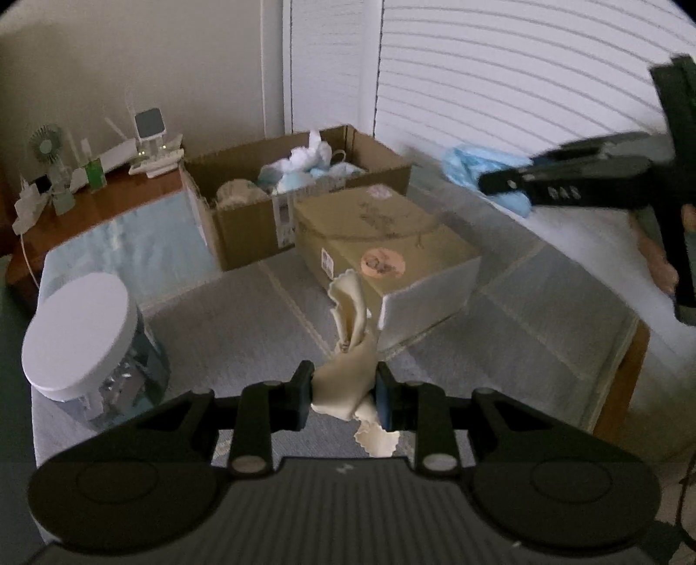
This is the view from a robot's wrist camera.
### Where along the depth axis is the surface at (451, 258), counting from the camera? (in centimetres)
~22.0 centimetres.

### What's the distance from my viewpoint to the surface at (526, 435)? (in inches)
~2.5 inches.

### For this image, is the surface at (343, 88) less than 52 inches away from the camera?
Yes.

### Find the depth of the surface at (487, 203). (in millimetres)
~414 millimetres.

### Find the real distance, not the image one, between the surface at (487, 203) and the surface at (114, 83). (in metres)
~0.930 metres.

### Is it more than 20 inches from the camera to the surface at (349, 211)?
No.

